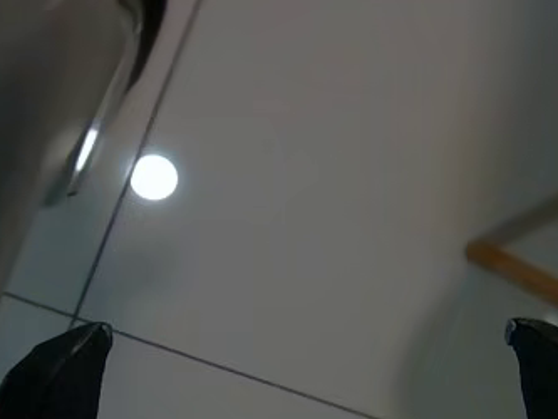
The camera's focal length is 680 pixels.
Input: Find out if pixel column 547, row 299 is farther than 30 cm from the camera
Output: yes
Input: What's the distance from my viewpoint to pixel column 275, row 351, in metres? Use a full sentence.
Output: Pixel column 275, row 351 lies at roughly 0.722 m from the camera.
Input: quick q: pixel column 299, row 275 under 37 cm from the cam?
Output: no
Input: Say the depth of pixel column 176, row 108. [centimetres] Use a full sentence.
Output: Pixel column 176, row 108 has a depth from the camera of 62.0 cm.
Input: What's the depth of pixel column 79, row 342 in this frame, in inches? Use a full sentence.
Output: In this image, the depth of pixel column 79, row 342 is roughly 3.8 in.
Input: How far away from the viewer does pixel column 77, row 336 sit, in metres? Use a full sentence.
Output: Looking through the camera, pixel column 77, row 336 is about 0.101 m away.
